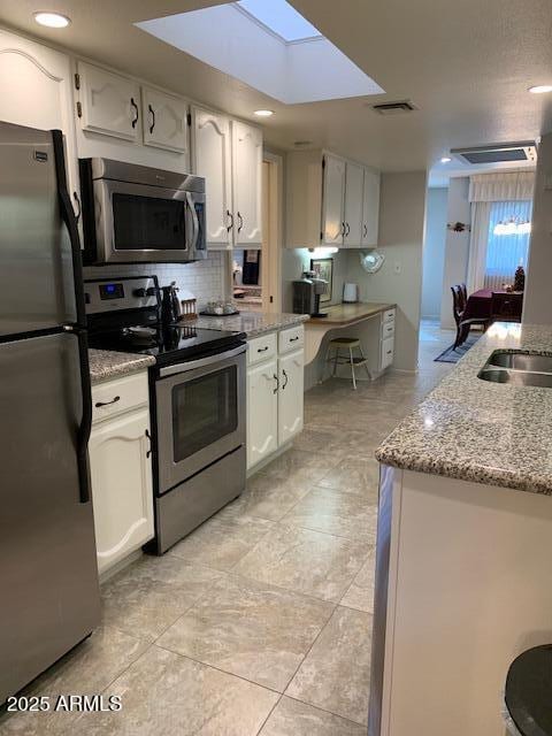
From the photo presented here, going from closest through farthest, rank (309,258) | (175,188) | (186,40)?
(186,40) → (175,188) → (309,258)

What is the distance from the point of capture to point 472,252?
9.23 m

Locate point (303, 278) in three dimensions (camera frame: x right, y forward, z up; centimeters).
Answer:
(25, 507, 83)

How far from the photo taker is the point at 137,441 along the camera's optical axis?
88.6 inches

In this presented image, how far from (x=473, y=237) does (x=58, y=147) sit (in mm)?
8693

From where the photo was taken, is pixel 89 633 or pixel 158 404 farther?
pixel 158 404

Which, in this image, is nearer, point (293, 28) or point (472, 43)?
point (472, 43)

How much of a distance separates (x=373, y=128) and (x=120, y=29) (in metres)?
2.09

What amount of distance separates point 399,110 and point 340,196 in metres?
1.76

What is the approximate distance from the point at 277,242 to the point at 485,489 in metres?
3.75

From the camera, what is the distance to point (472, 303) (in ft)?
24.5

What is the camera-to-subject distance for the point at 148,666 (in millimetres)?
1836

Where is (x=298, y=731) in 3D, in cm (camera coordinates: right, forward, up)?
(7, 159, -106)

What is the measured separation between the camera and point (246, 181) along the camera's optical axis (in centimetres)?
348

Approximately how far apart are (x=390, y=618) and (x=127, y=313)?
6.85 feet

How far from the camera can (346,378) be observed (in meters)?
5.87

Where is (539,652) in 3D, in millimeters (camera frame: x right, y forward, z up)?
(501, 1038, -541)

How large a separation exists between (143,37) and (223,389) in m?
1.57

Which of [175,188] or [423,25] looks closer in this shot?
[423,25]

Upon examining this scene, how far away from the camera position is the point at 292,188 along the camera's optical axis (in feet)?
15.3

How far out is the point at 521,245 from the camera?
29.1 feet

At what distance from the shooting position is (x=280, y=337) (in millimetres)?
3395

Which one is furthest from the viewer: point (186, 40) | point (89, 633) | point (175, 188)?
point (175, 188)
